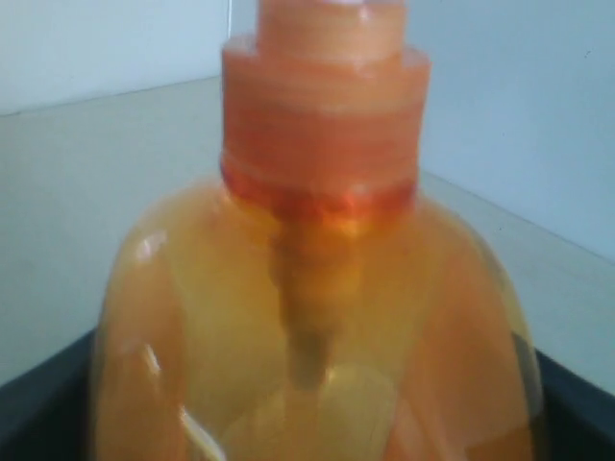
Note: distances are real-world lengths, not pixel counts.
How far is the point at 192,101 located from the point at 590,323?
1.947 ft

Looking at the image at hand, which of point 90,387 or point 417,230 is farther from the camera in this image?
point 417,230

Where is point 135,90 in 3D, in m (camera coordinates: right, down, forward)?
(-0.255, -0.178, 0.710)

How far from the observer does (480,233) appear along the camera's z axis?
49.3 centimetres

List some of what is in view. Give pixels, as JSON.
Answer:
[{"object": "orange soap bottle", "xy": [317, 317]}]

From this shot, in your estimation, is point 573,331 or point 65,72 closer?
point 573,331

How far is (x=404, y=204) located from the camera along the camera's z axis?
52.3 centimetres

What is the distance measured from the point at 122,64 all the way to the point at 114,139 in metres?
0.134

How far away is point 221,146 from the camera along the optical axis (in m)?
0.614

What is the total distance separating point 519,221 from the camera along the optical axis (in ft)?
1.714

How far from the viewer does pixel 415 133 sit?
0.587 metres

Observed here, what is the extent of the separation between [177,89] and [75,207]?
362 mm

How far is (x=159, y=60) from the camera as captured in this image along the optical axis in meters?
0.703

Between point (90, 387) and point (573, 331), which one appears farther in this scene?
point (573, 331)

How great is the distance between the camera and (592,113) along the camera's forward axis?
0.438m

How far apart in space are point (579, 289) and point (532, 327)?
8.3cm

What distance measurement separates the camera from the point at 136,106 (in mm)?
693

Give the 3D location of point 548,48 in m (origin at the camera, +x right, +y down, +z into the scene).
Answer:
(0.225, -0.150, 0.444)
